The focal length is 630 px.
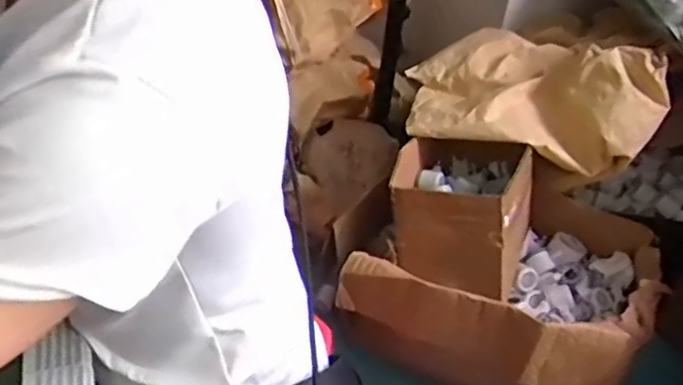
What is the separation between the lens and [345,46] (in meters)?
1.863

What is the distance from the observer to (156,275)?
1.317ft

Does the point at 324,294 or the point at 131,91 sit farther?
the point at 324,294

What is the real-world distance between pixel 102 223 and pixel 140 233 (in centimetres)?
2.7

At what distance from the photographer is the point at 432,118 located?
1365mm

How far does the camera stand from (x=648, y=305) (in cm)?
127.9

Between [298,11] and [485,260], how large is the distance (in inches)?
31.24

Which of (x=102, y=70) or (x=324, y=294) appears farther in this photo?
(x=324, y=294)

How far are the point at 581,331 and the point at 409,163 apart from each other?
490 millimetres

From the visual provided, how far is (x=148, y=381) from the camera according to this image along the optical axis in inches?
21.84

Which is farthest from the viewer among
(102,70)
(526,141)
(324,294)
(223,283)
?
(324,294)

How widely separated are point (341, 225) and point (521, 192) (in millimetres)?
372

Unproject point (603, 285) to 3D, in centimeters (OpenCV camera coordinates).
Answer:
(57.5, 20.4, 138.4)

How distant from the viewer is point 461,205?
1.183 meters

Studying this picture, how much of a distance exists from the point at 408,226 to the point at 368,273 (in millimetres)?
143

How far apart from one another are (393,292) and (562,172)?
514 mm

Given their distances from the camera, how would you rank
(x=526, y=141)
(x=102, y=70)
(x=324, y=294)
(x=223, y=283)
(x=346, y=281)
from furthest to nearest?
(x=324, y=294) → (x=526, y=141) → (x=346, y=281) → (x=223, y=283) → (x=102, y=70)

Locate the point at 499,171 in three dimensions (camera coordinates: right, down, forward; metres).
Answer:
(0.357, -0.048, 1.424)

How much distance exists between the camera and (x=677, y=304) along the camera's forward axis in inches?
50.66

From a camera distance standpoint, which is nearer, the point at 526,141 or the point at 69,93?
the point at 69,93

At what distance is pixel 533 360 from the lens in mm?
1141

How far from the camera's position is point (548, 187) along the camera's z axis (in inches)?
55.31

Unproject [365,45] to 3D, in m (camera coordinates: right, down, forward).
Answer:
(0.073, -0.442, 1.901)
